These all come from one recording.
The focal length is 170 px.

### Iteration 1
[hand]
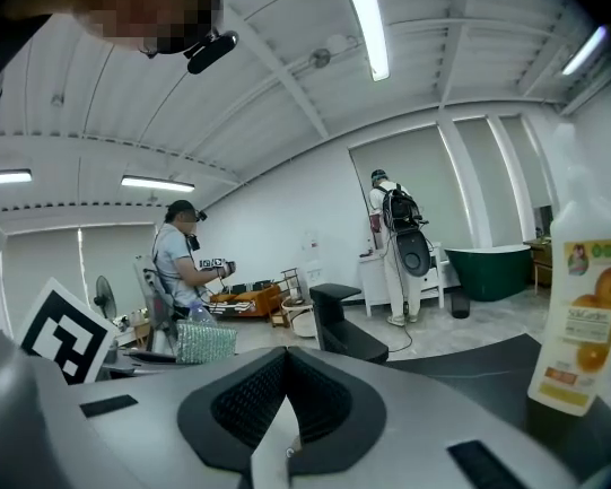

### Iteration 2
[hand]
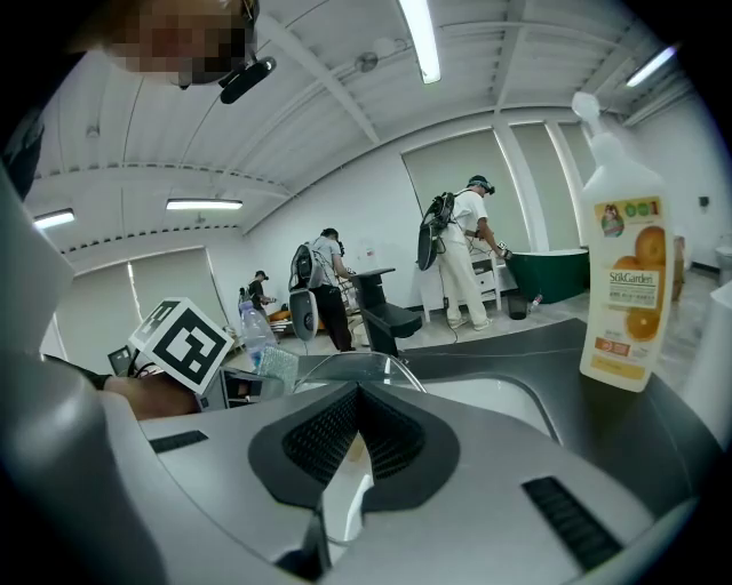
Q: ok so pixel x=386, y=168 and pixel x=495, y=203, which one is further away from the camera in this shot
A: The more distant is pixel x=386, y=168.
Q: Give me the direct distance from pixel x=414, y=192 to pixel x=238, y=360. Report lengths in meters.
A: Roughly 3.86 m.
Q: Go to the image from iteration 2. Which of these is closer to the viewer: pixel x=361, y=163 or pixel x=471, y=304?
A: Pixel x=471, y=304, it seems.
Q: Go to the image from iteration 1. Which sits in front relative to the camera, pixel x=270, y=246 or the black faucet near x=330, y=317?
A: The black faucet near x=330, y=317 is nearer.
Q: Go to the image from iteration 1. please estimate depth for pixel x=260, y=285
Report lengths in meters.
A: Depth: 2.85 m.
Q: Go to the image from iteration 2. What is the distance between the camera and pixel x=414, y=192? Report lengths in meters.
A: Maybe 2.16 m.
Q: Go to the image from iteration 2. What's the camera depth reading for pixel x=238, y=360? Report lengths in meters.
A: It's roughly 2.50 m from the lens.
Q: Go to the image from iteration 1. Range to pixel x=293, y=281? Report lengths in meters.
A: 2.75 m or so.
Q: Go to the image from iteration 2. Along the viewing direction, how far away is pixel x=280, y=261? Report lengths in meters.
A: 3.26 m or so.
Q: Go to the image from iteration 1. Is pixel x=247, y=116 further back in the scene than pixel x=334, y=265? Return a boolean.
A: false
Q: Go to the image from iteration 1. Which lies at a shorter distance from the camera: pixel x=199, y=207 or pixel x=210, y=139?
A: I'd say pixel x=210, y=139.
